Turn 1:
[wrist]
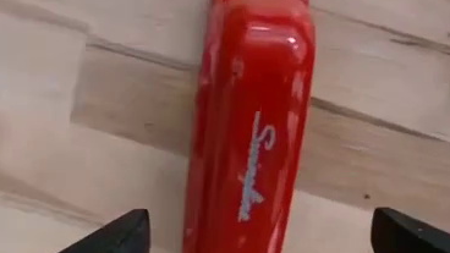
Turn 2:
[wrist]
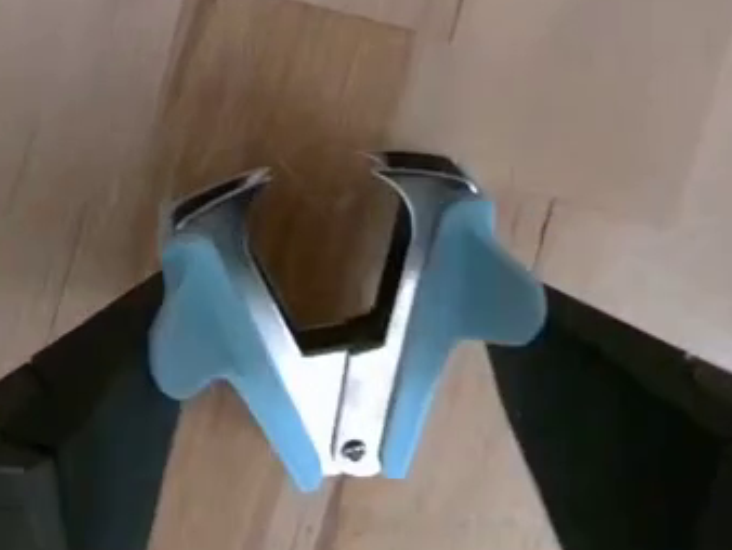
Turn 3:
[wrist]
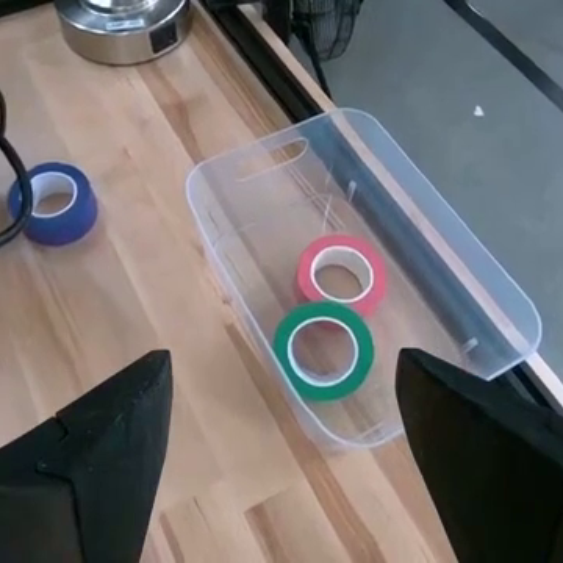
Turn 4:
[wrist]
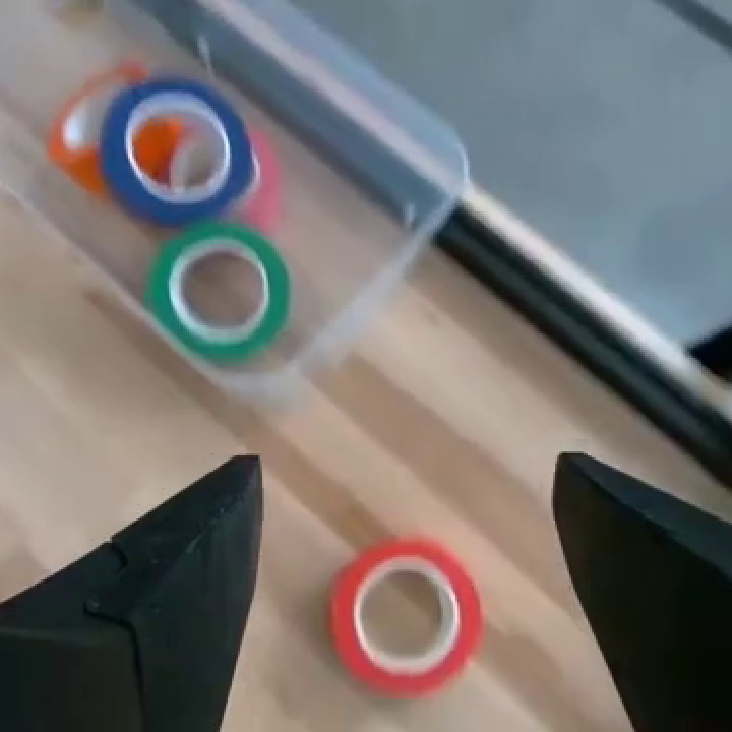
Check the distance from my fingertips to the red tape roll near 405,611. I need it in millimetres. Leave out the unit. 189
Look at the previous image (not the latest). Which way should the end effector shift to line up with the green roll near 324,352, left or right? right
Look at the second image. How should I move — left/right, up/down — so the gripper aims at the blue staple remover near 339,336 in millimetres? left 2, down 4
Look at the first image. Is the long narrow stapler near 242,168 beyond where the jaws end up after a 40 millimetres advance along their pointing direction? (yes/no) No
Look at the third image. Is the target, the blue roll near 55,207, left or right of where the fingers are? left
